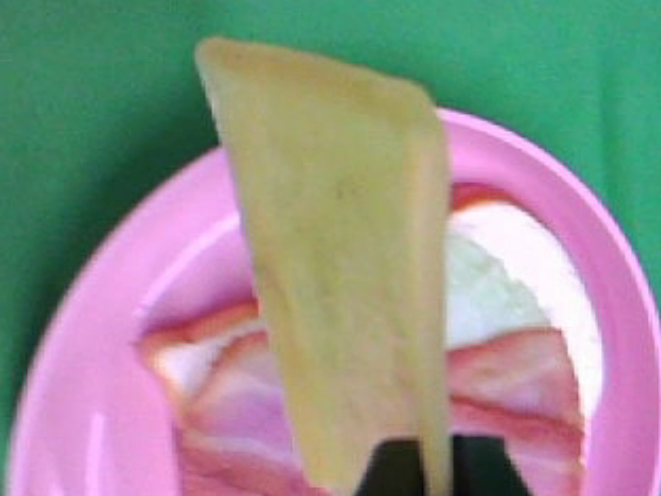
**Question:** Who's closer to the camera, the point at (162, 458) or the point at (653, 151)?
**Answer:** The point at (162, 458).

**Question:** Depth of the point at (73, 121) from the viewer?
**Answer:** 0.297 meters.

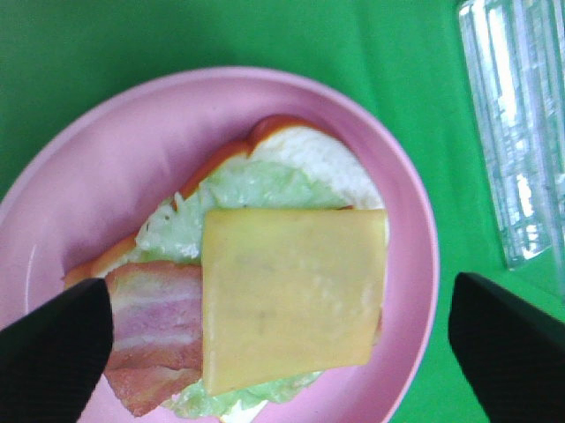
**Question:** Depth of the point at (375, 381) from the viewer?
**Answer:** 0.241 meters.

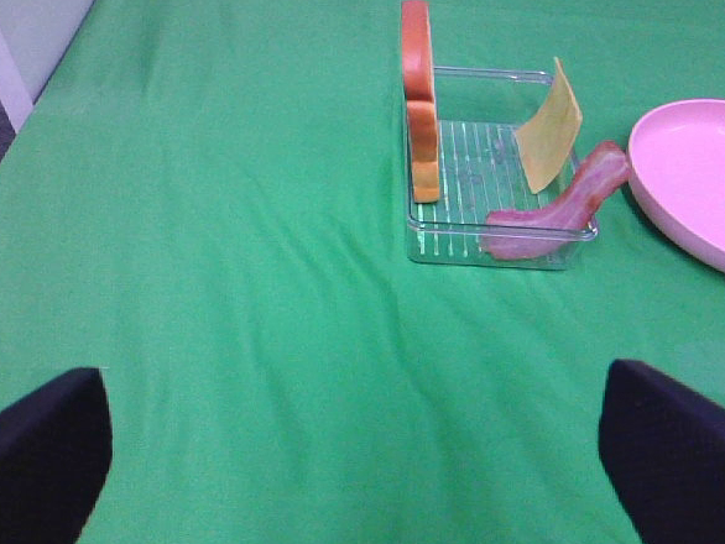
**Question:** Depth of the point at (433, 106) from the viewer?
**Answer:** 0.429 meters.

